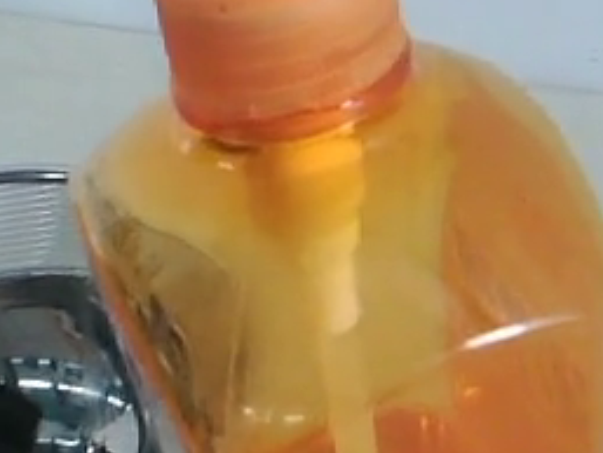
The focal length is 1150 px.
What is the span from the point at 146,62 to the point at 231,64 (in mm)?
491

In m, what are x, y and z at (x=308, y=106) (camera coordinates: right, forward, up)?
(0.001, 0.172, 0.018)

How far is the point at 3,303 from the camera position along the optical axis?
38.1 centimetres

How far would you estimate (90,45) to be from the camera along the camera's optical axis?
67.4cm

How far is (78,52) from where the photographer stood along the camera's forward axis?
2.191 feet

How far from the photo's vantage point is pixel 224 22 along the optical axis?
165mm

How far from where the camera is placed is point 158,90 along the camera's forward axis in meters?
0.62

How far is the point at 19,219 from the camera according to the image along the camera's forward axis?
1.395ft

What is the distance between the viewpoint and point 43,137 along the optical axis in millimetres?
599

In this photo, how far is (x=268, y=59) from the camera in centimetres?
16.7

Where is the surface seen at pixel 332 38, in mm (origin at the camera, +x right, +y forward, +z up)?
(4, 167, 27)

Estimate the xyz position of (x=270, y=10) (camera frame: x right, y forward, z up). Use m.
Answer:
(-0.004, 0.163, 0.030)

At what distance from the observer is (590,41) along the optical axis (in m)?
0.54
